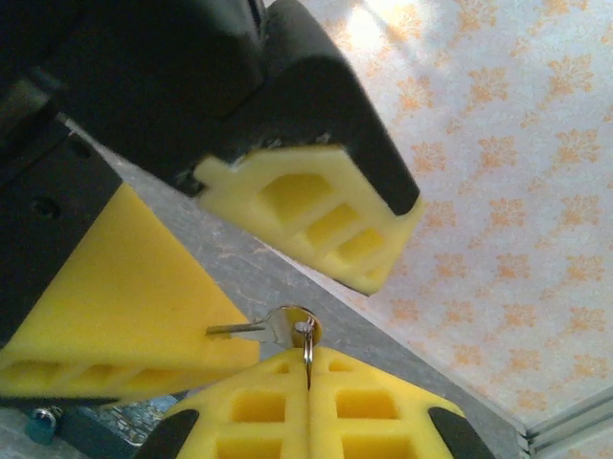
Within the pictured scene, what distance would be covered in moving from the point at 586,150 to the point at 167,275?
0.581m

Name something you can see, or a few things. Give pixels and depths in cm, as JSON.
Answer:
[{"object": "key", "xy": [257, 330], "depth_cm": 10.3}, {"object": "small bluish padlock", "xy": [40, 426], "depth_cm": 31.9}]

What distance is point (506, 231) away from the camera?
57.3 cm

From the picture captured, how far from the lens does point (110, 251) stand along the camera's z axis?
3.53 inches

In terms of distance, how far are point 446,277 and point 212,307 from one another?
0.592m

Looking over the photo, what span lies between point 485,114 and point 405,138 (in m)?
0.112

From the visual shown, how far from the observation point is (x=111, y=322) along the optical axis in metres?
0.079

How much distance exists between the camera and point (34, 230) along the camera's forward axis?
0.076 metres

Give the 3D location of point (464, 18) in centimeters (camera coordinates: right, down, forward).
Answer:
(20.0, -27.1, 48.2)

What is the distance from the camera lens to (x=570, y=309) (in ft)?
1.937

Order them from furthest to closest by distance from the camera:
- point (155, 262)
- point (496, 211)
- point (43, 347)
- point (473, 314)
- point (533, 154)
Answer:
point (473, 314) > point (496, 211) > point (533, 154) > point (155, 262) > point (43, 347)

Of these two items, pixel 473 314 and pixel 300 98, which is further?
pixel 473 314

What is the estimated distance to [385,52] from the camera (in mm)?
528

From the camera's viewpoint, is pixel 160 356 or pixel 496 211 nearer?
pixel 160 356

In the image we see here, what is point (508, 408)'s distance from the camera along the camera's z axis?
0.704 meters

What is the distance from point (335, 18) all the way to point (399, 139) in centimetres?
19.6

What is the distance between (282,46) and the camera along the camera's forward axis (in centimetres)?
4.5

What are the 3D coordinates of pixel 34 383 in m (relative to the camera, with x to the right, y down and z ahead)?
(-0.054, 0.031, 0.073)
